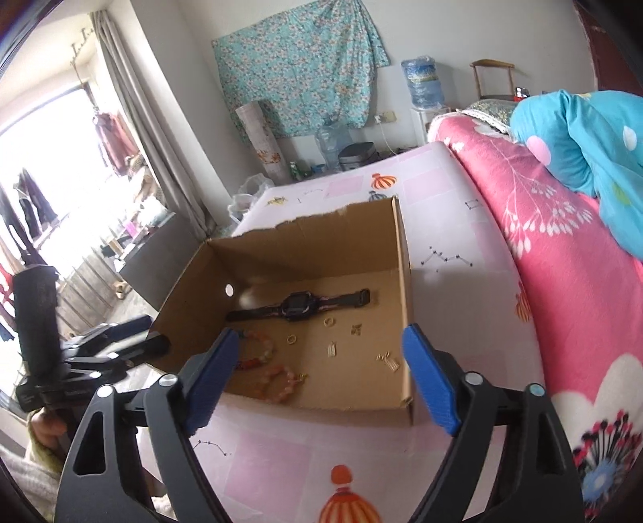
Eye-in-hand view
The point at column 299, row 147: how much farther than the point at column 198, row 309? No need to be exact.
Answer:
5 ft
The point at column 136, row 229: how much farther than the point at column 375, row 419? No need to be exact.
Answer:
4 ft
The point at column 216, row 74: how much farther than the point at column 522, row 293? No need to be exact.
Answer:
4 ft
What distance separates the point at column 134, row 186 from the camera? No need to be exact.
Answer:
5 ft
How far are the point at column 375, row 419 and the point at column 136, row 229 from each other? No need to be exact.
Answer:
6 ft
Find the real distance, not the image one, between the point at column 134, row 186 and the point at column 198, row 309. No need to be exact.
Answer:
6 ft
